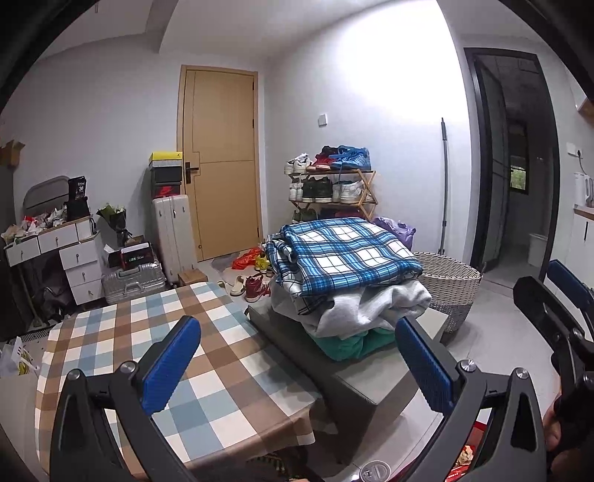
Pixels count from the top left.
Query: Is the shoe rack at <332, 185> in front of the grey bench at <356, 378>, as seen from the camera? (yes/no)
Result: No.
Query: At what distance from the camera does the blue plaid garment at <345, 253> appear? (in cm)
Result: ~35.6 cm.
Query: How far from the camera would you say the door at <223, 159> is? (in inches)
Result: ~81.9 in.
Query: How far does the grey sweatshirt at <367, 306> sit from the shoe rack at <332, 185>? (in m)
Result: ~1.215 m.
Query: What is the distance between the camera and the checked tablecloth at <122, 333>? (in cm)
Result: ~43.3 cm.
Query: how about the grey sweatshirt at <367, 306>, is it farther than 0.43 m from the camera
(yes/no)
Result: No.
